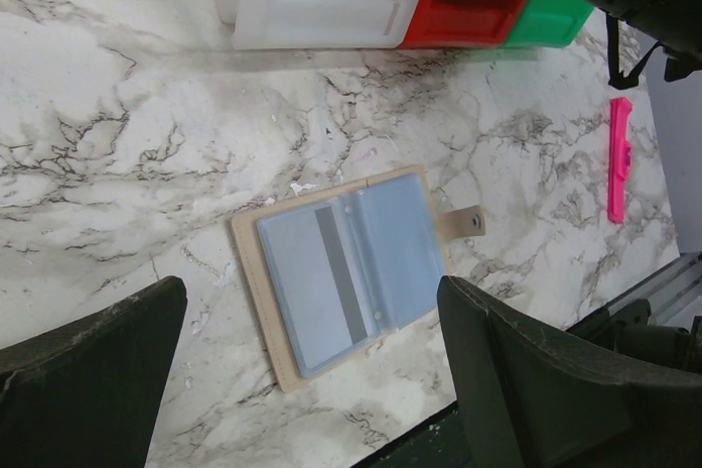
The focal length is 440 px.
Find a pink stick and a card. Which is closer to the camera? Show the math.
Pink stick: at (620, 157), depth ≈ 52.0 cm
Card: at (342, 275), depth ≈ 26.8 cm
Compare the depths: 26.8 < 52.0
Closer: card
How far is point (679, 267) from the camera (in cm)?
61.9
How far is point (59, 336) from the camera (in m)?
0.09
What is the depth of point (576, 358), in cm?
7.7
